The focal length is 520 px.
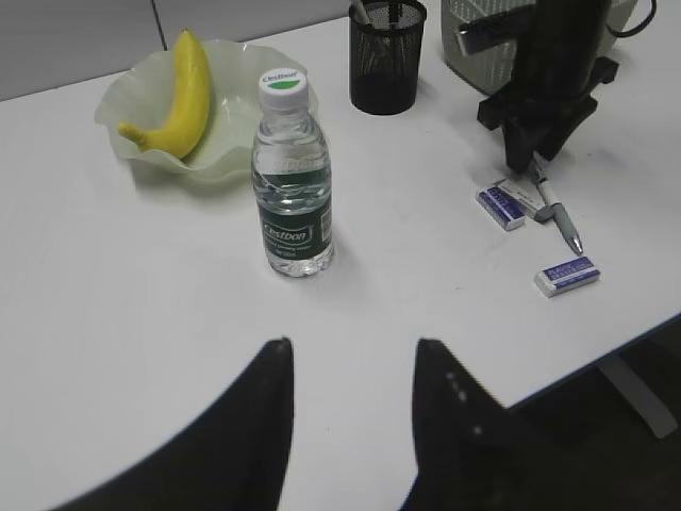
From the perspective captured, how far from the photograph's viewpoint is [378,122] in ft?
1.894

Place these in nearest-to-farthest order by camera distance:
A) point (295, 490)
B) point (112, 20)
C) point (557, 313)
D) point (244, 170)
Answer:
point (295, 490), point (557, 313), point (244, 170), point (112, 20)

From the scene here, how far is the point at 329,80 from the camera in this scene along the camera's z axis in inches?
24.98

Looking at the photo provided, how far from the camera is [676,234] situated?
0.464 metres

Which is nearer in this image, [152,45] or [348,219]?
[348,219]

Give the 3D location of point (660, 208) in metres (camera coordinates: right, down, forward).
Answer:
(0.293, -0.025, 0.485)

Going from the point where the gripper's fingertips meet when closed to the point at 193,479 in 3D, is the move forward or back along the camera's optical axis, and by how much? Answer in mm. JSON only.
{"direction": "back", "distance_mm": 53}

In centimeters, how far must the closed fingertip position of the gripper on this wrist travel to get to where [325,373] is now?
26.9

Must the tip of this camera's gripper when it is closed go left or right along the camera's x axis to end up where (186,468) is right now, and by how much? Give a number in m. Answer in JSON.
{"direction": "left", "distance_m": 0.023}

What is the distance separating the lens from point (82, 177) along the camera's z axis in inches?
20.61

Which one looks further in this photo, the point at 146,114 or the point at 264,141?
the point at 146,114

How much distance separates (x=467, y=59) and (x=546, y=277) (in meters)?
0.292

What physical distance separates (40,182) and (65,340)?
19.6 centimetres

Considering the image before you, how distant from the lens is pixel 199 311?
0.417 meters

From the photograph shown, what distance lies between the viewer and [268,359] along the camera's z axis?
105mm

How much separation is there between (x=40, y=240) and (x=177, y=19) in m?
0.329

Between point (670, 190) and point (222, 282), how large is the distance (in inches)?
16.68

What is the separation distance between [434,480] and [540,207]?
0.419 metres

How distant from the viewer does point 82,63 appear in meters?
0.629

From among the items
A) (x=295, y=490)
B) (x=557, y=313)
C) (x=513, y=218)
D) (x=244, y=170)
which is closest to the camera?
(x=295, y=490)

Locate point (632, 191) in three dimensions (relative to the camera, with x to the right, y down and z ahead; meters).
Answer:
(0.276, -0.042, 0.500)

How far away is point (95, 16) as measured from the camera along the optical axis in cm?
60.2

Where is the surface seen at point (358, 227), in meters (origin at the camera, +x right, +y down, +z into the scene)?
(0.015, -0.008, 0.475)

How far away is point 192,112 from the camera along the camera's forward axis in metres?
0.535

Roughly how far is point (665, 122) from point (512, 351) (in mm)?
351

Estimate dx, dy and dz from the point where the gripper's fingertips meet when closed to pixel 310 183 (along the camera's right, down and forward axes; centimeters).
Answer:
(-2.4, -7.2, 24.6)
